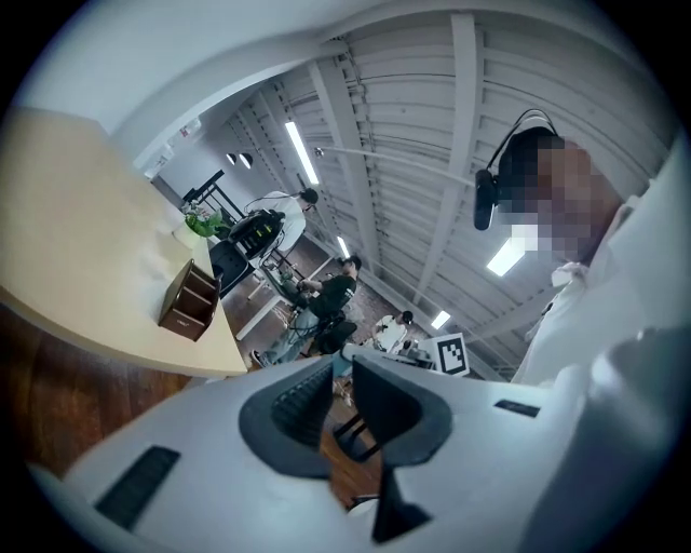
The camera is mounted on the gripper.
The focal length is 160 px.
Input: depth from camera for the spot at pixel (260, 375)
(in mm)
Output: About 71 millimetres.
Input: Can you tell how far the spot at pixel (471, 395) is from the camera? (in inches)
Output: About 1.9 inches.
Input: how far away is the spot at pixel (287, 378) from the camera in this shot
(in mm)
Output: About 71 millimetres.
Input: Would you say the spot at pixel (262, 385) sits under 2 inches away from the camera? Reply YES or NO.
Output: NO.
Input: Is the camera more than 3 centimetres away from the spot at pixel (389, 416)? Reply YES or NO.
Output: YES.
